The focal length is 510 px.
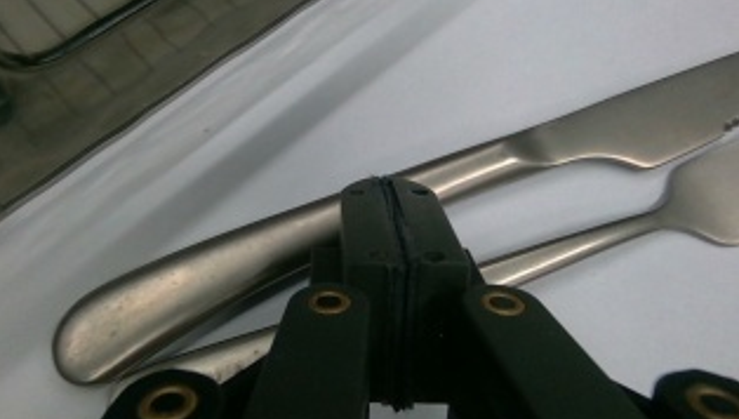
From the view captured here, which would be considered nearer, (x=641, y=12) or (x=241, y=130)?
(x=241, y=130)

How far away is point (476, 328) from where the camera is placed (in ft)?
0.224

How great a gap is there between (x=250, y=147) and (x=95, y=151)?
38 millimetres

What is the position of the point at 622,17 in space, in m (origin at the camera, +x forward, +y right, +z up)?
(0.153, 0.075, 0.057)

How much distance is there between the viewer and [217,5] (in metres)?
0.117

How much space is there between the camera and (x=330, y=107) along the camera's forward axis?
0.441ft

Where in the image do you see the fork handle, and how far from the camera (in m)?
[568, 248], 0.124 m

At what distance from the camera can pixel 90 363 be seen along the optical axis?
0.345 feet

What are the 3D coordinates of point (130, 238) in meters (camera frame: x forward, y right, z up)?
(0.117, -0.056, -0.007)

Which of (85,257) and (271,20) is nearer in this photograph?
(85,257)

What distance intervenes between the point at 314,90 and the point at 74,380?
8.8cm

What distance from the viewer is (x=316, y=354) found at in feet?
0.201

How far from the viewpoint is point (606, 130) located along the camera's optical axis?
13.6 centimetres

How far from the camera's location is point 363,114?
0.134 m

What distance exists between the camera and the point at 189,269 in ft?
0.376

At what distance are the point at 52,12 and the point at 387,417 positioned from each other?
13.9 centimetres

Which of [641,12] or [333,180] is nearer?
[333,180]

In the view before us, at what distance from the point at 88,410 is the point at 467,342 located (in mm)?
82

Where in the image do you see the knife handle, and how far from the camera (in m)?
(229, 264), 0.116 m
